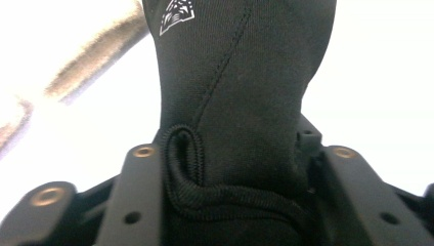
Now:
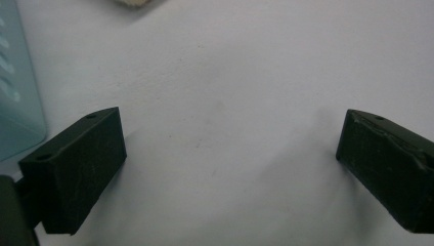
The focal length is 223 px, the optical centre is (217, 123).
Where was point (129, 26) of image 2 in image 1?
out of view
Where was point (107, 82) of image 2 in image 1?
out of view
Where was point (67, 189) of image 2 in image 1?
on the gripper
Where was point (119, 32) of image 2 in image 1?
out of view
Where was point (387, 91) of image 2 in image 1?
out of view
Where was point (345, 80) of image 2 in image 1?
out of view
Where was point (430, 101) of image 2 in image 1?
out of view
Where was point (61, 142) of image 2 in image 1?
on the gripper
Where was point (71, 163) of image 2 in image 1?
on the gripper
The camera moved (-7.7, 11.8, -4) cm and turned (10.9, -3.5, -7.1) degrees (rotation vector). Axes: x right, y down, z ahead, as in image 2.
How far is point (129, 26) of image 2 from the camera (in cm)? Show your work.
Same point in image 1: out of view, so can't triangulate
Depth by eye ~ 13.1 cm
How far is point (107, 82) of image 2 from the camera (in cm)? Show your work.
Same point in image 1: out of view, so can't triangulate
Depth by eye ~ 11.4 cm
